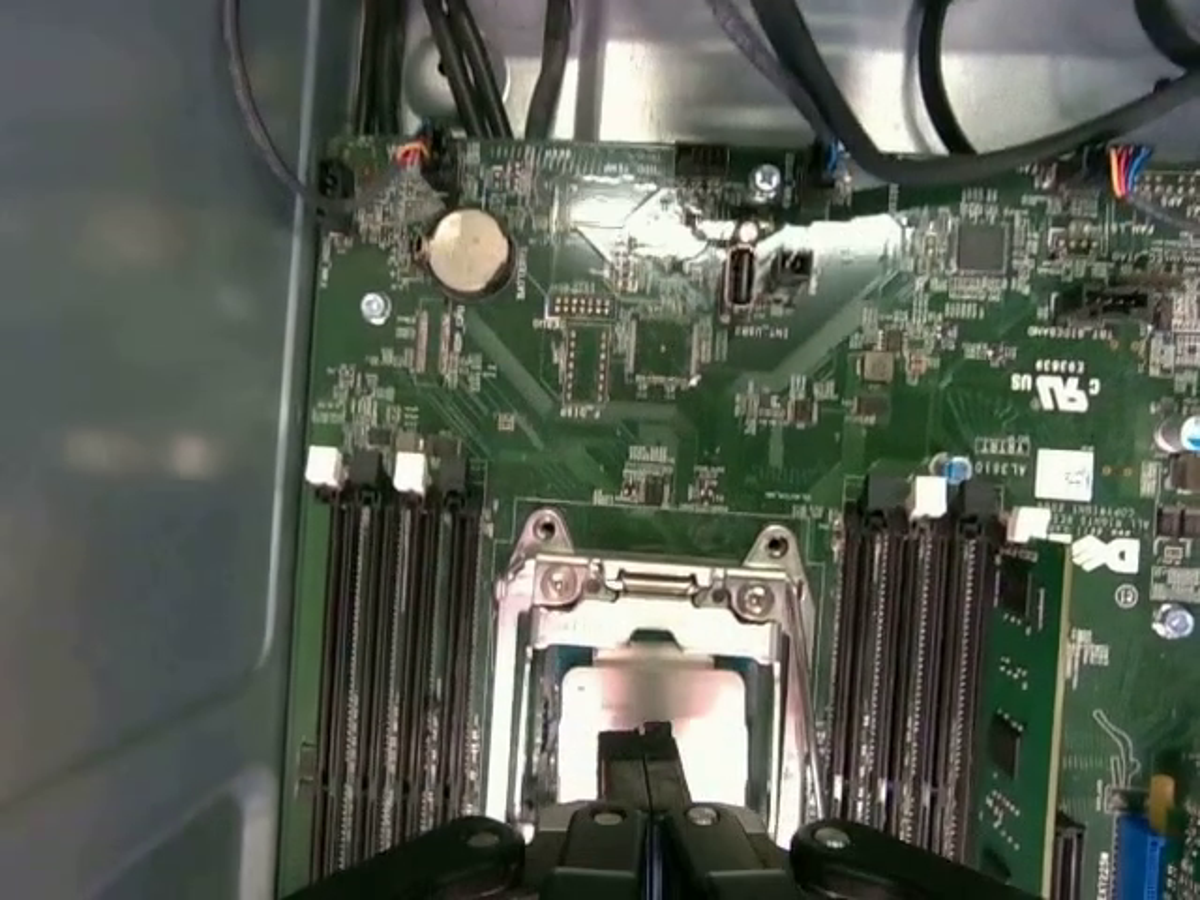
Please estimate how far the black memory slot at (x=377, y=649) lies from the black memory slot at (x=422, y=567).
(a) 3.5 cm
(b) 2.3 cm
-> (b) 2.3 cm
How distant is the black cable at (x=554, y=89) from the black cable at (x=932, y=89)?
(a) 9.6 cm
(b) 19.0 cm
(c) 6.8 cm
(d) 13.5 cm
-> (a) 9.6 cm
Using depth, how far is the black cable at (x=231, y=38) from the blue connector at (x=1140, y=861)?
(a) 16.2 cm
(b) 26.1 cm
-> (b) 26.1 cm
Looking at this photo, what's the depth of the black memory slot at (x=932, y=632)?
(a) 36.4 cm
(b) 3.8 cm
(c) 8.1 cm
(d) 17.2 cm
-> (d) 17.2 cm
